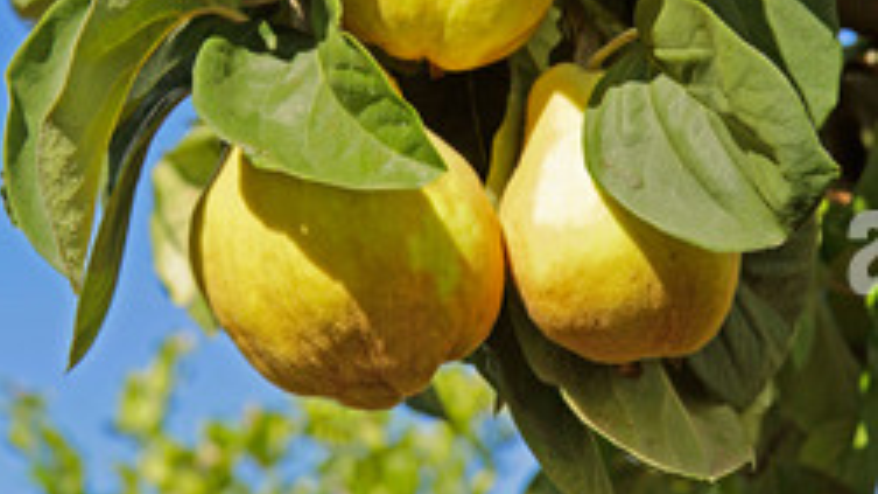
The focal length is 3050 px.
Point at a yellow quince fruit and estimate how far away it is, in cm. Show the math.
Position in the image: (351, 278)
Endpoints: (194, 261), (501, 292)
Apparent size = √((501 - 194)² + (292 - 261)²) = 309 px
Real size ≈ 8.5 cm
Depth = focal length · real size / apparent size = 3050 · 8.5 / 309 = 83.9 cm
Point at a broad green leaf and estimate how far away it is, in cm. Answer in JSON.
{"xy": [96, 82], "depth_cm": 84.3}
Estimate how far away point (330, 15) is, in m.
0.82
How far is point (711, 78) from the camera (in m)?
0.86
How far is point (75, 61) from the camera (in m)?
0.83
